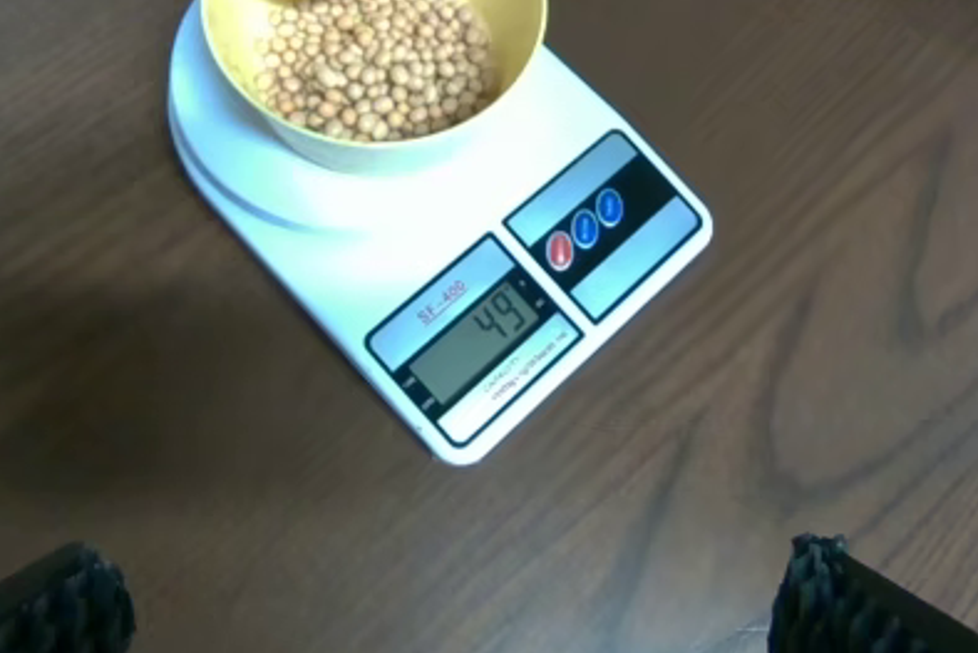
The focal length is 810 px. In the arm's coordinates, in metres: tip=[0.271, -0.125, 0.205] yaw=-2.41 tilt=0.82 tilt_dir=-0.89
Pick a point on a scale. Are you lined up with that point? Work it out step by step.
Scale: pixel (400, 271)
Where the gripper would land if lowered vertically: (423, 609)
Offset right in the picture ≈ -0.012 m
Offset up in the picture ≈ 0.123 m
Picture right, in the arm's axes = (cos(yaw), sin(yaw)) = (cos(-2.41), sin(-2.41)) = (-0.744, -0.668)
Picture up, in the arm's axes = (-sin(yaw), cos(yaw)) = (0.668, -0.744)
Move = offset right × picture right + offset up × picture up = -0.012 × (-0.744, -0.668) + 0.123 × (0.668, -0.744) = (0.091, -0.083) m
Target = tip + move = (0.271, -0.125) + (0.091, -0.083) = (0.362, -0.208) m
Length of the move = √(0.091² + (-0.083)²) = 0.123 m
Lined up (within 0.02 m)? 0.123 ≥ 0.02, so no
